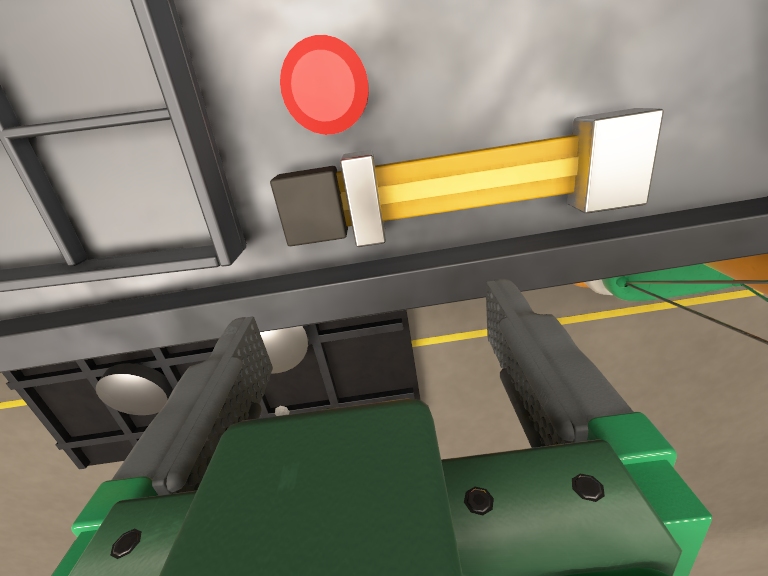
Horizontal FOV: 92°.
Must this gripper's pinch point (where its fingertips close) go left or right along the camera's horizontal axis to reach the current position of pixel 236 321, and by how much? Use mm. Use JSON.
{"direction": "left", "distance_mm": 55}

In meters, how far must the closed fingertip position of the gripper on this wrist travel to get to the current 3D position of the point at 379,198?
0.10

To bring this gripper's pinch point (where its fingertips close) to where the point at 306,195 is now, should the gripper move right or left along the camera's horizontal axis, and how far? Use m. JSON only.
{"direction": "left", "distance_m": 0.044}

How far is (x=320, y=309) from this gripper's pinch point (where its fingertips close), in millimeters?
107

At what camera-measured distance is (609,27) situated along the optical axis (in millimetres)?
214

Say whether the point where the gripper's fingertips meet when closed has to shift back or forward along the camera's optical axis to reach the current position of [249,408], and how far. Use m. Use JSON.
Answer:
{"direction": "back", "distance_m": 0.021}

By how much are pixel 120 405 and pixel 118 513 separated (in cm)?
150.0

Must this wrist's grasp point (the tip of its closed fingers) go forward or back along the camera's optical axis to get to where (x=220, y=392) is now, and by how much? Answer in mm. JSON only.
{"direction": "back", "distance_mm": 43}

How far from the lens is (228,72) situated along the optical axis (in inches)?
8.58

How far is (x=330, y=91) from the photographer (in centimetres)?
18.2

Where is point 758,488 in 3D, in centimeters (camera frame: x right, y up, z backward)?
(179.9, -96.3, -178.2)

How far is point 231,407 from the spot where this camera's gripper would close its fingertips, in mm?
62

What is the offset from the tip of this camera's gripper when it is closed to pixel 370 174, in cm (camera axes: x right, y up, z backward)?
(-0.4, 8.4, -6.4)

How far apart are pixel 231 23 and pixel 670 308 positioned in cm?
156.7

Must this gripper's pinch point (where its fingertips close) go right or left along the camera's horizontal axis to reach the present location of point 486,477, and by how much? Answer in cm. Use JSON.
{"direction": "right", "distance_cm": 2.2}

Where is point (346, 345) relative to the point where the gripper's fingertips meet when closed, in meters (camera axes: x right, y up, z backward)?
(-0.123, -0.180, -1.107)

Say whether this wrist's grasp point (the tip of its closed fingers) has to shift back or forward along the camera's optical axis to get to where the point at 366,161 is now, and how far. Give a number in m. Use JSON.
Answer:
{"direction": "forward", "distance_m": 0.061}

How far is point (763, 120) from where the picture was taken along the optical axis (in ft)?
0.78

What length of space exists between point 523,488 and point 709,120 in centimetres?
29.2

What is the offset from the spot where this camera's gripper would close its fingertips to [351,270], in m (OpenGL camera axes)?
(-0.019, 0.029, -0.105)
